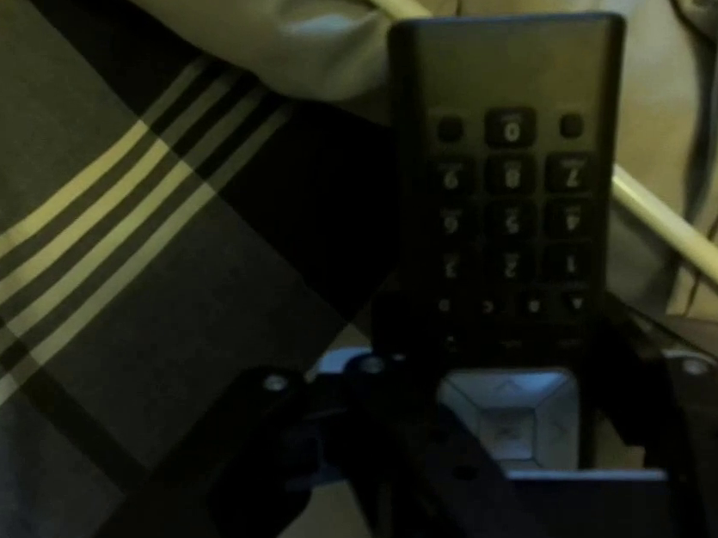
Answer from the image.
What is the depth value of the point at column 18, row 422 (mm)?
roughly 189 millimeters

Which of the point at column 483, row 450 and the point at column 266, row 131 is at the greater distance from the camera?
the point at column 266, row 131

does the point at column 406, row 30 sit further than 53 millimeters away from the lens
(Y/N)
Y

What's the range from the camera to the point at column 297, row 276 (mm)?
roughly 203 millimeters

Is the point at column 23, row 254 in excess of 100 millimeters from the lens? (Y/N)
Y

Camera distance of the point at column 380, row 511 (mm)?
roughly 107 millimeters

